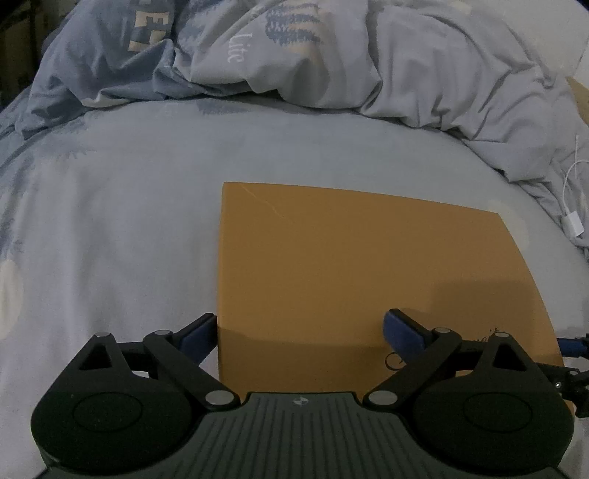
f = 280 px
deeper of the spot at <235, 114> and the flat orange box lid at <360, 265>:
The spot at <235, 114>
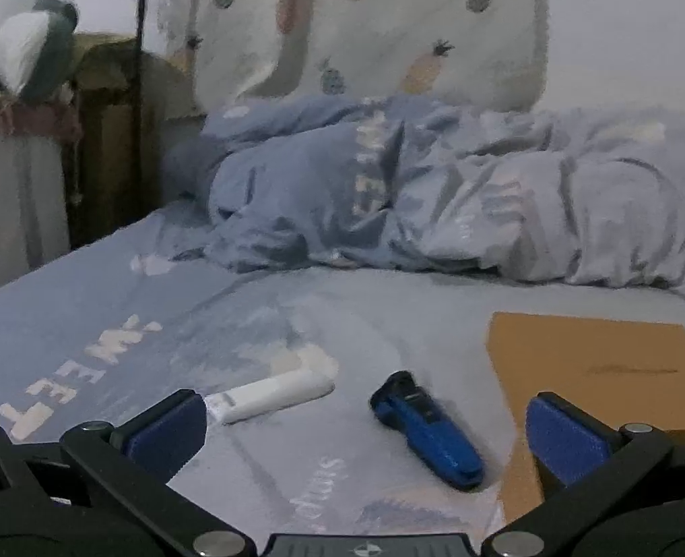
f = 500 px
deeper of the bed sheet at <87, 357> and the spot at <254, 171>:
The spot at <254, 171>
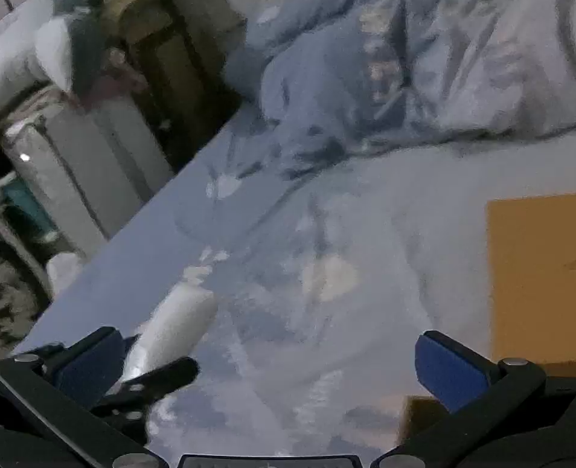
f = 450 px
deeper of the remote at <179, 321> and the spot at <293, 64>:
The spot at <293, 64>
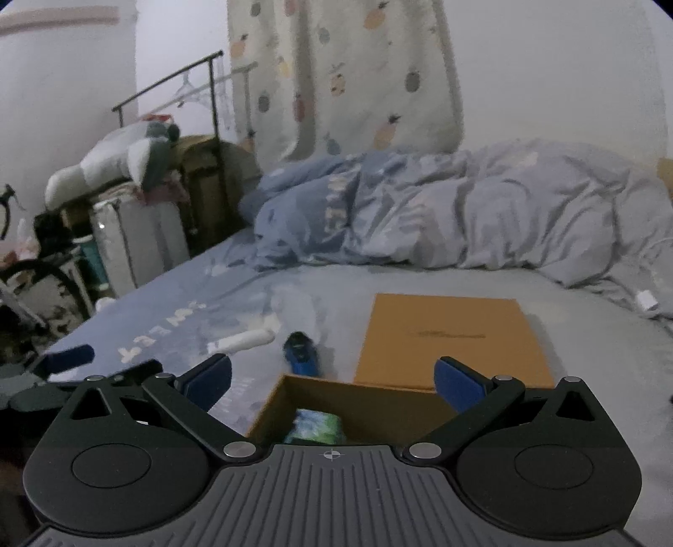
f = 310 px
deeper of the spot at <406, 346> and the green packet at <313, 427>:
The spot at <406, 346>
